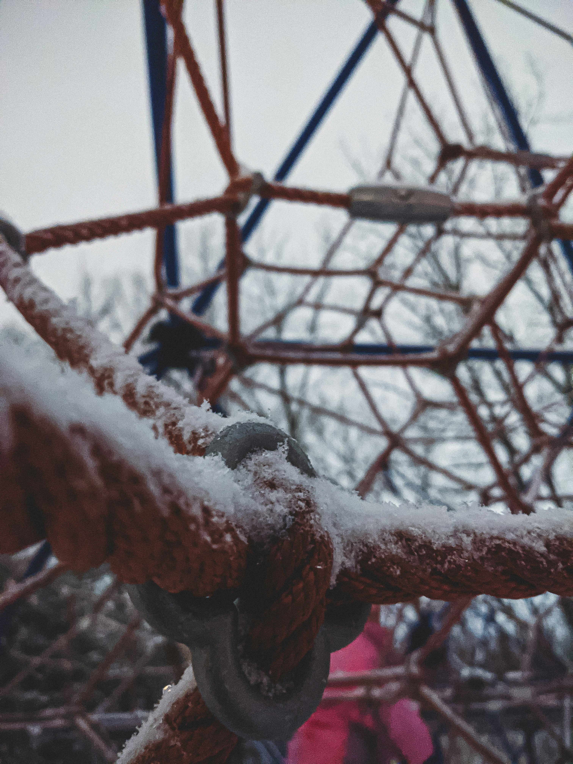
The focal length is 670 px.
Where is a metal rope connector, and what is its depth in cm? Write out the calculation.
Position in the image: (223, 623)
Edges: (234, 424), (255, 738)
Span in the image = √((255 − 234)² + (738 − 424)²) = 315 px
Real span ≈ 7.6 cm
Depth = focal length × real span / span in the image = 670 × 7.6 / 315 = 16.2 cm
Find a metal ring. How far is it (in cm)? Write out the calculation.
Position in the image: (247, 696)
Edges: (191, 659), (315, 710)
Span in the image = √((315 − 191)² + (710 − 659)²) = 134 px
Real span ≈ 3.2 cm
Depth = focal length × real span / span in the image = 670 × 3.2 / 134 = 16.0 cm
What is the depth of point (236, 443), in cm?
16.7
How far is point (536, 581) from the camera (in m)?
0.182
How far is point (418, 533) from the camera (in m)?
0.180
